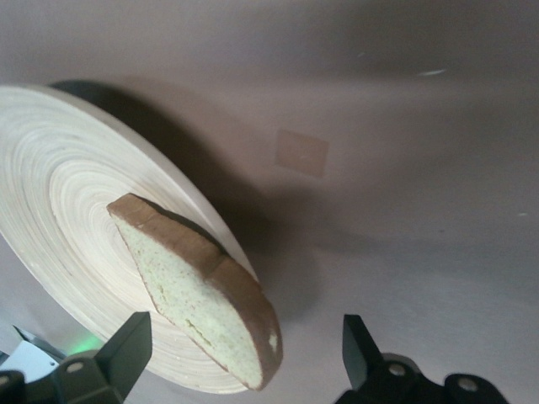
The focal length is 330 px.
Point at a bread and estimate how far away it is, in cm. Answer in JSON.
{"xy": [199, 288], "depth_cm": 18.9}
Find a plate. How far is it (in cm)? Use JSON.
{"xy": [72, 159], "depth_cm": 24.4}
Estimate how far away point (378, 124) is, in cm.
15.4
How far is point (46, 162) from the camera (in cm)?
25.9
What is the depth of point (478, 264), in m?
0.17
